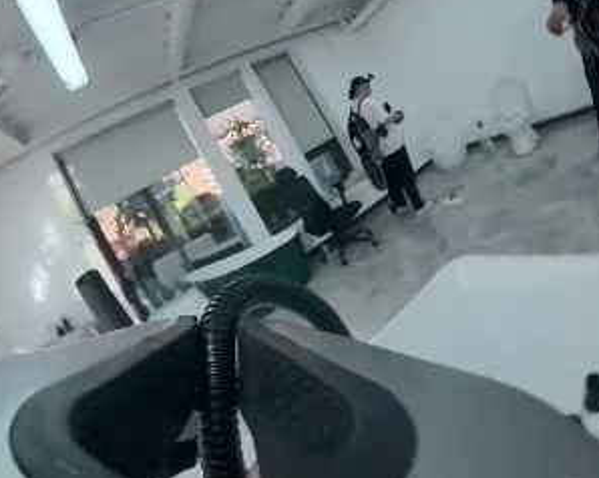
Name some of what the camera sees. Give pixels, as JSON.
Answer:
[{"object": "hose", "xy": [216, 348]}]

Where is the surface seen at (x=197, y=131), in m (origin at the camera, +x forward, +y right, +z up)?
(3.314, -1.185, 1.273)

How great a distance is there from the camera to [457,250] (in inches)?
96.59

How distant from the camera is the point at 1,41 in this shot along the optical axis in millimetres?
1057

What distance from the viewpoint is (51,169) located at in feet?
8.180

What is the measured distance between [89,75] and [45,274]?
2.170 meters

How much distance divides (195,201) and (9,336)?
2.686 m

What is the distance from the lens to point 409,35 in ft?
12.241

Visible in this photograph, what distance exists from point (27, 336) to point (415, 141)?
19.095ft

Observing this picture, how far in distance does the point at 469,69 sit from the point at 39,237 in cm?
556.5

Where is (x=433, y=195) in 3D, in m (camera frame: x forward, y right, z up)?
(3.626, 1.602, 0.467)

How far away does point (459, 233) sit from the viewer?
2631 mm

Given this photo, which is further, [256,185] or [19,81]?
[256,185]

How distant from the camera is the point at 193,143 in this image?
3341 mm

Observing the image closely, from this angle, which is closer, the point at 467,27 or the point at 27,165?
the point at 27,165

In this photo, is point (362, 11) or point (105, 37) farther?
point (362, 11)

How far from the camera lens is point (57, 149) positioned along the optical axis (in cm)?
252.1

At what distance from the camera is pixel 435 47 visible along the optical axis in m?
3.597
